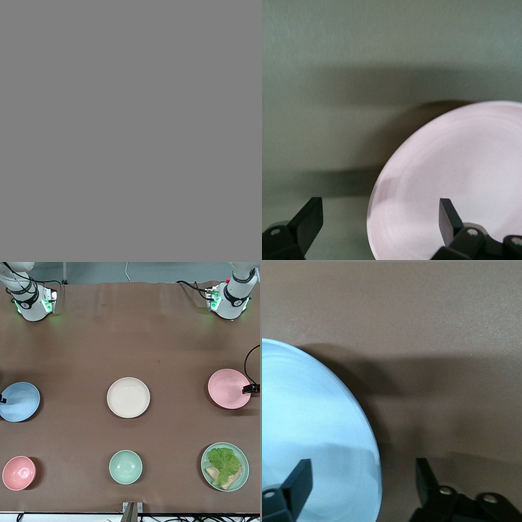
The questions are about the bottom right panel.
<question>Lateral offset, tool tip to the blue plate located at [274, 419], in cm? Roughly is fine.</question>
<answer>left: 9 centimeters</answer>
<question>what's the forward distance to the blue plate located at [274, 419] from the fingertips along the approach axis
Answer in cm. Roughly is fine.</question>
<answer>6 centimeters</answer>
<question>In the gripper's frame, what's the up/down move from the current aim to the blue plate located at [274, 419], in cm? Roughly is fine.</question>
<answer>up: 2 centimeters</answer>
